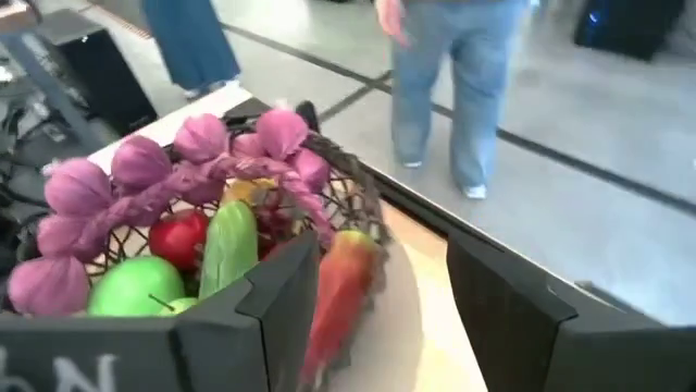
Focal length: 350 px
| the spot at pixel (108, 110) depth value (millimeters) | 1908 |
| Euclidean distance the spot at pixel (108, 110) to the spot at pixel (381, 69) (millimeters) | 1610 |
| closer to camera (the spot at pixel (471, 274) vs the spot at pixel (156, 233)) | spot at pixel (471, 274) |
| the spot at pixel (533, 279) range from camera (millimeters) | 76 |
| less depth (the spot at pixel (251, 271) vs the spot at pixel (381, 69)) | spot at pixel (251, 271) |
